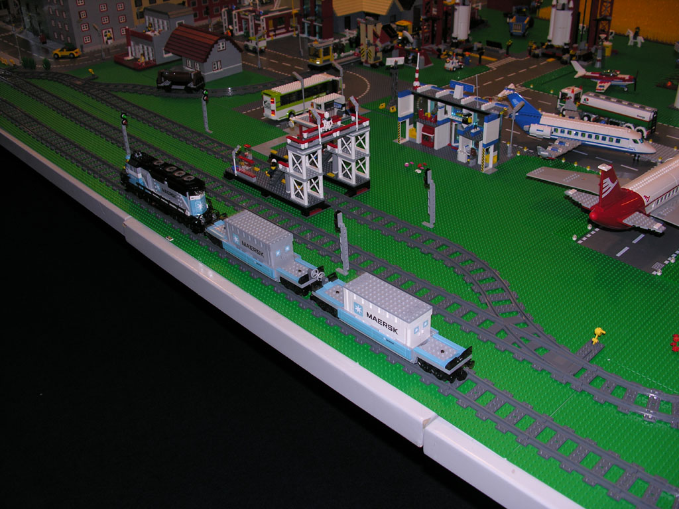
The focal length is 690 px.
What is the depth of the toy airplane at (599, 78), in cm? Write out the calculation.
Opposite edges: (575, 74), (636, 88)
Real span ≈ 17.9 cm
Span in pixels = √((636 - 575)² + (88 - 74)²) = 63 px
Depth = focal length · real span / span in pixels = 690 · 17.9 / 63 = 196.0 cm
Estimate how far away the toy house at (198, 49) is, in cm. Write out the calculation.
Opposite edges: (171, 33), (242, 71)
Real span ≈ 26.2 cm
Span in pixels = √((242 - 171)² + (71 - 33)²) = 81 px
Depth = focal length · real span / span in pixels = 690 · 26.2 / 81 = 223.2 cm
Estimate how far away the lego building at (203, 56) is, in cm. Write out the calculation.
Opposite edges: (170, 33), (241, 71)
Real span ≈ 26.2 cm
Span in pixels = √((241 - 170)² + (71 - 33)²) = 81 px
Depth = focal length · real span / span in pixels = 690 · 26.2 / 81 = 223.2 cm
